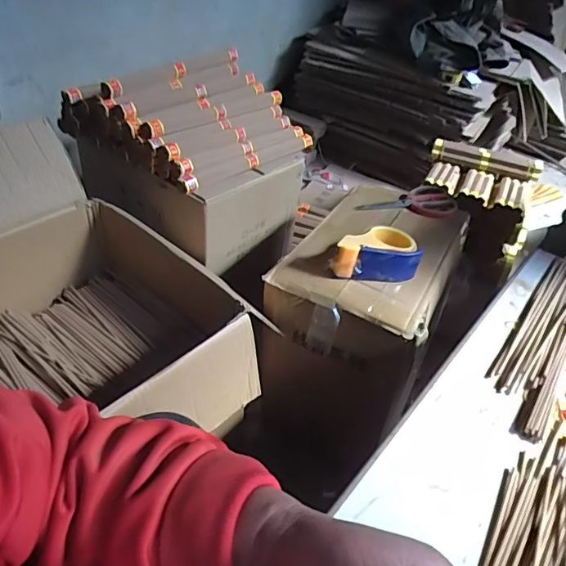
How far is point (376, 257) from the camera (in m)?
0.793
